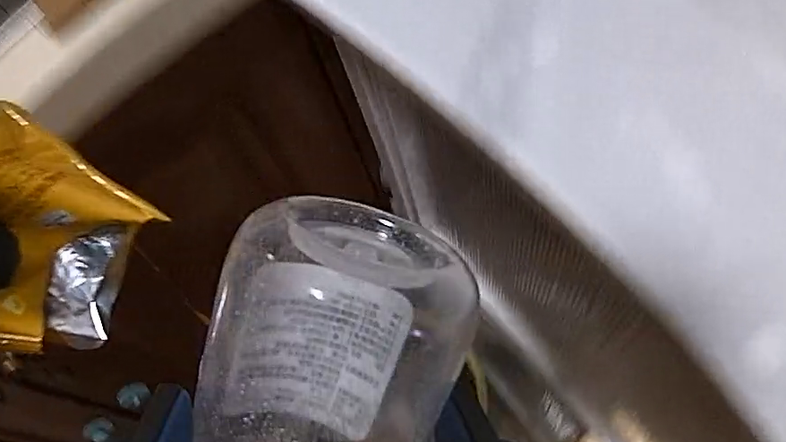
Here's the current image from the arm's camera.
Prompt: which way does the printed label located at 322,336 need to move to get to the yellow snack wrapper located at 74,222? left or right?
Response: left

Prompt: Camera-relative depth: does the yellow snack wrapper located at 74,222 move closer or farther to get to the printed label located at 322,336?
Response: closer

Prompt: Is the printed label located at 322,336 under 6 cm across?
Response: yes

Prompt: can you tell me if the yellow snack wrapper located at 74,222 is down or up from the printed label located at 322,336 in the picture?
Response: up

